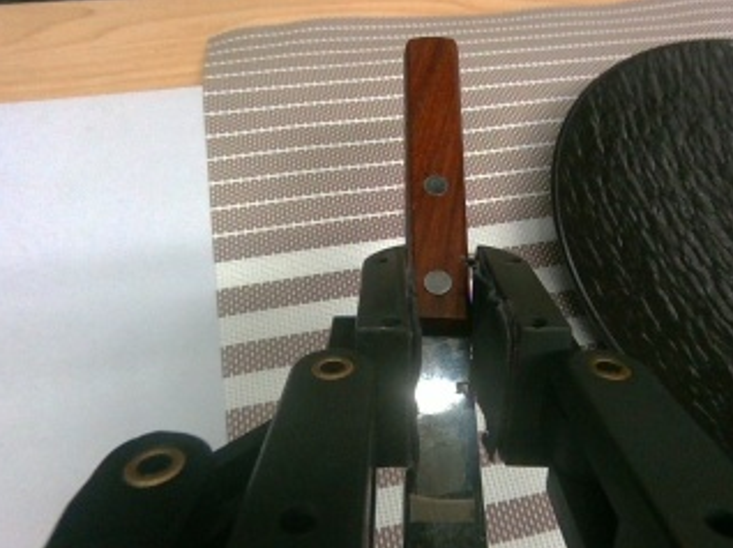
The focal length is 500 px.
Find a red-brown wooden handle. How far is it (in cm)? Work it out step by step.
Location: (432, 146)
Opposite edges: (407, 184), (465, 183)
Size in the image = √((465 − 407)² + (184 − 183)²) = 58 px
Actual size ≈ 1.3 cm
Depth = focal length × actual size / size in the image = 500 × 1.3 / 58 = 11.2 cm
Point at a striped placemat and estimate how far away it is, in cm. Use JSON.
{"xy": [298, 171], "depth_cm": 21.4}
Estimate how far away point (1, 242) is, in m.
0.190
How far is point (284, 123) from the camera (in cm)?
22.6
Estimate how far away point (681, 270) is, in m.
0.193
